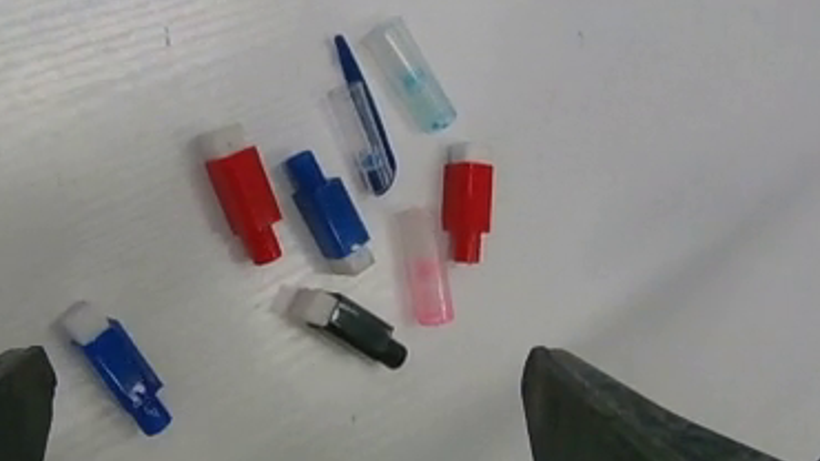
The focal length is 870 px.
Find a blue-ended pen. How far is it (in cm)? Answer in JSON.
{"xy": [375, 162], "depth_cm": 27.1}
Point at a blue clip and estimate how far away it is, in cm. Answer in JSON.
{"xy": [100, 335], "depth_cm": 22.4}
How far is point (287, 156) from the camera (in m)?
0.261
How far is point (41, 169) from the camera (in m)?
0.224
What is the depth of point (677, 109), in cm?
35.6
